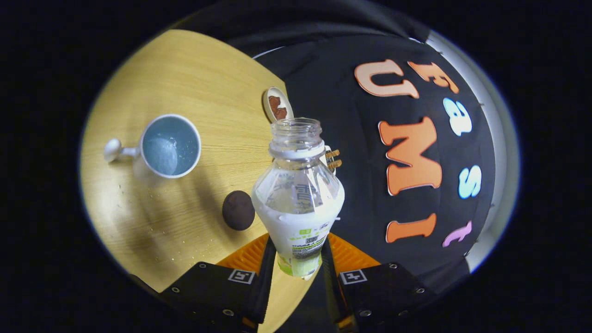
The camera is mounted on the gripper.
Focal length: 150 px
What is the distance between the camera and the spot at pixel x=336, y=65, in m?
0.623 m.
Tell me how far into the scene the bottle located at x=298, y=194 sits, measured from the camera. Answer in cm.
7.9 cm.
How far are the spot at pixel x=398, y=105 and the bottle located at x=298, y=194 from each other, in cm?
73.9 cm.
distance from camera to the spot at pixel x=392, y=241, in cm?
57.5 cm.
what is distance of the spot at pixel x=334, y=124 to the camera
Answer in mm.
656 mm.
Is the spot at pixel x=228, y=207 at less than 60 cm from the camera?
Yes.
